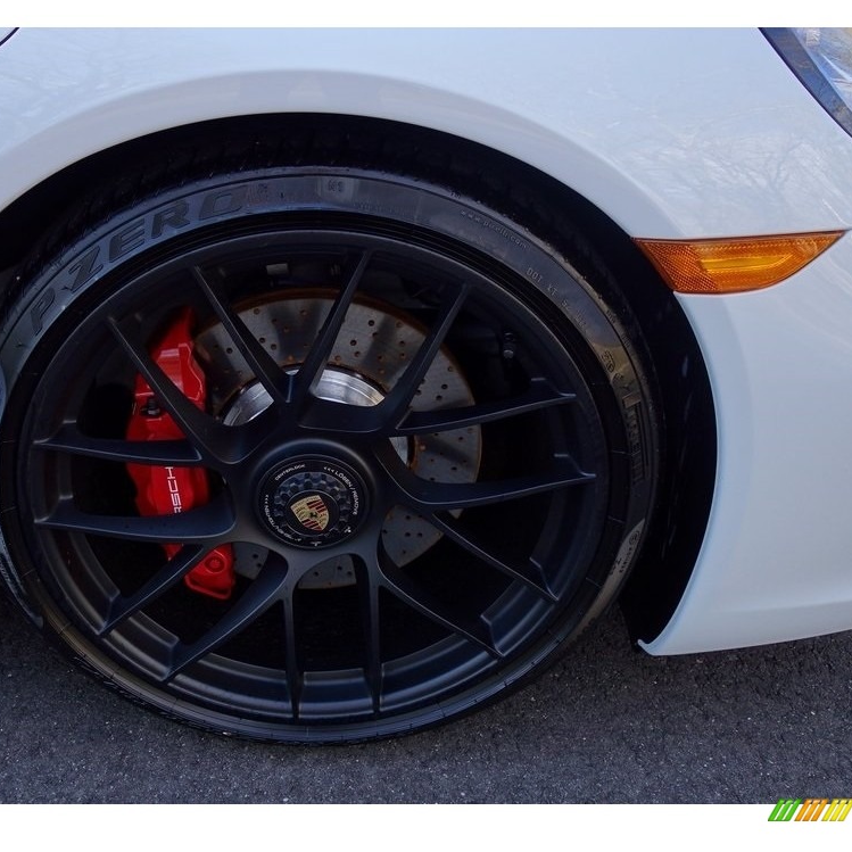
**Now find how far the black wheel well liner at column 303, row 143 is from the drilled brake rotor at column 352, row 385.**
0.29 metres.

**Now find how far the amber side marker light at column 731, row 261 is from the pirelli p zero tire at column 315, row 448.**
0.43 metres.

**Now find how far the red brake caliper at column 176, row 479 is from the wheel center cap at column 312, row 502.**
0.19 metres.

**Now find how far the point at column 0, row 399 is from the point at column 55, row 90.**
0.31 metres.

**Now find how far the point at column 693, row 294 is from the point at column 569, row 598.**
0.36 metres.

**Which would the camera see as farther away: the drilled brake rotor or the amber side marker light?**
The drilled brake rotor.

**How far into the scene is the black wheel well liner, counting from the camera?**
1.19 metres.

